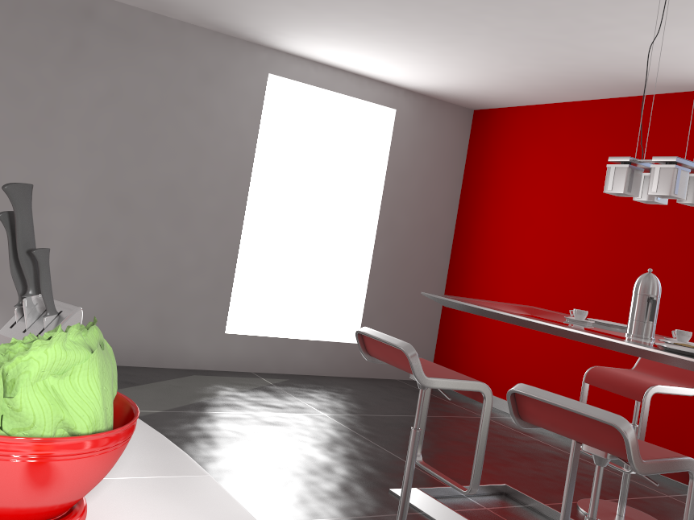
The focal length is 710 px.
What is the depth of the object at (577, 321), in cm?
325.7
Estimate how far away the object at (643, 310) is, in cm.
292.1
